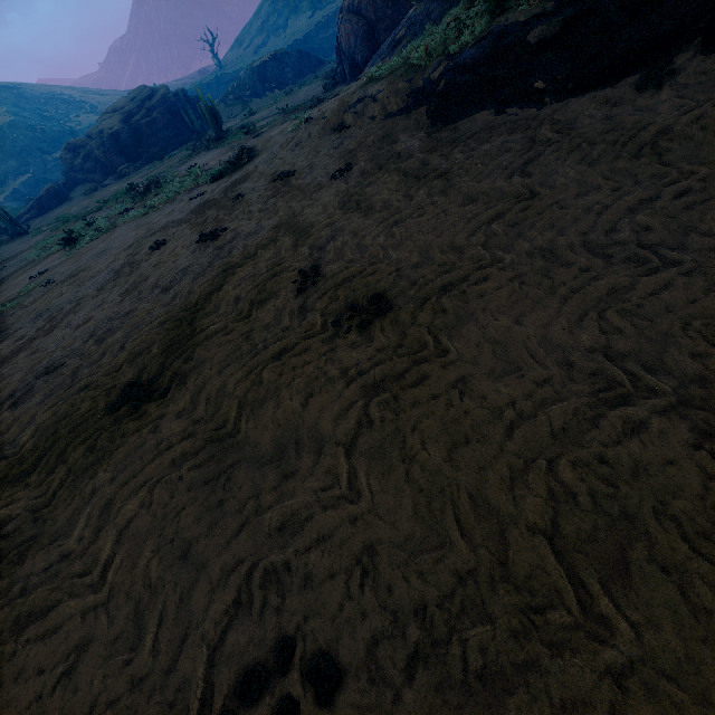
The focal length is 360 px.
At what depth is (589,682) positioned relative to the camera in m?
1.46

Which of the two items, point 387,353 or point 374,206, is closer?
point 387,353

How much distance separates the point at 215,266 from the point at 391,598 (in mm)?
6180

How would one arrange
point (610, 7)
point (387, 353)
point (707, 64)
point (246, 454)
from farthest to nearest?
point (610, 7) → point (707, 64) → point (387, 353) → point (246, 454)

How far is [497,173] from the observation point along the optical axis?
16.9ft

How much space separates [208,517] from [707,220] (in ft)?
15.7

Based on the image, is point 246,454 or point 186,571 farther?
point 246,454

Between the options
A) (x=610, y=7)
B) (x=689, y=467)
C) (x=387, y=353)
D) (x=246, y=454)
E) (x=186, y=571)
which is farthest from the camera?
(x=610, y=7)

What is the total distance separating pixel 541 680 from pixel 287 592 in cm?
134

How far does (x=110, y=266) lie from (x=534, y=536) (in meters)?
11.1

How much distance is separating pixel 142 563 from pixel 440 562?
2134 mm

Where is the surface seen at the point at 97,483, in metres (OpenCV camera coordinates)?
(-2.46, 1.19, 3.38)

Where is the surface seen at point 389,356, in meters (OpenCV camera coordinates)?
(0.29, -0.01, 3.30)

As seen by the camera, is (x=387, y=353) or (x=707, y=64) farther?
(x=707, y=64)

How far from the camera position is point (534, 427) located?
2320mm

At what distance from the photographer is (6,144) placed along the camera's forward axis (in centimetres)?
5169

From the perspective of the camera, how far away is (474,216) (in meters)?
4.62

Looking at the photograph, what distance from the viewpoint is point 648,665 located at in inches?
57.3

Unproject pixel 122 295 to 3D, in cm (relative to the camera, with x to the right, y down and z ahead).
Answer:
(-474, -125, 720)

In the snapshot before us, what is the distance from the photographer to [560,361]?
2645 mm

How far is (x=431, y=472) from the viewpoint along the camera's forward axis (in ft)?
7.70

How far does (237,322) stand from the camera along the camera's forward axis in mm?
4793

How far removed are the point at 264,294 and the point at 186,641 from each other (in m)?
3.95
